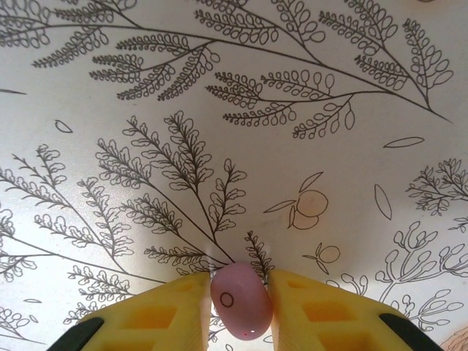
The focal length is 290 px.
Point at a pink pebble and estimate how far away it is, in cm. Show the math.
Position in the image: (239, 295)
Endpoints: (224, 267), (259, 337)
Apparent size = sqrt((259 - 224)^2 + (337 - 267)^2) = 78 px
True size: about 2.4 cm
Depth = focal length * true size / apparent size = 290 * 2.4 / 78 = 8.9 cm
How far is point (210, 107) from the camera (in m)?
0.07
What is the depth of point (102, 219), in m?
0.08
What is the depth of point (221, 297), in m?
0.08
